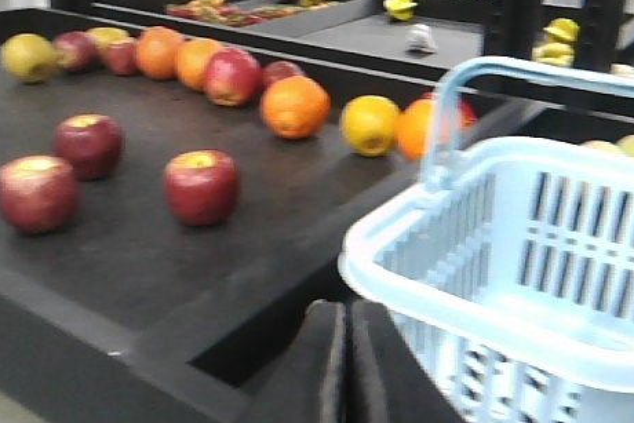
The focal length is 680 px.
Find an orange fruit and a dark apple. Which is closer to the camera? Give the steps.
Orange fruit: at (297, 106), depth ≈ 96.6 cm
Dark apple: at (201, 179), depth ≈ 70.8 cm
Comparison: 70.8 < 96.6
Closer: dark apple
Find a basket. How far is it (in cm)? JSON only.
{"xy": [550, 273], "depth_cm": 59.1}
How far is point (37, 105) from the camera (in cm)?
111.7
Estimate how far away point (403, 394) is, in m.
0.085
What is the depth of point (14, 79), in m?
1.257
